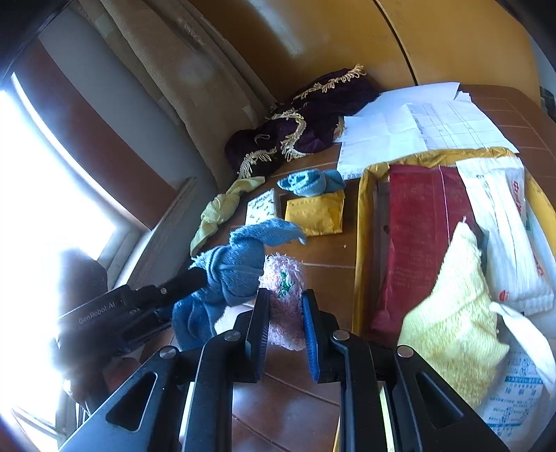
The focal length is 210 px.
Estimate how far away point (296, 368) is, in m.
0.170
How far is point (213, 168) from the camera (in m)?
0.445
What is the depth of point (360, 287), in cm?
13.6
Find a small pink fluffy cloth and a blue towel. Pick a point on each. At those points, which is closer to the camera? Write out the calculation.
Small pink fluffy cloth: pixel (282, 276), depth ~ 12.3 cm
Blue towel: pixel (309, 182), depth ~ 23.4 cm
Depths: 12.3 < 23.4
Closer: small pink fluffy cloth
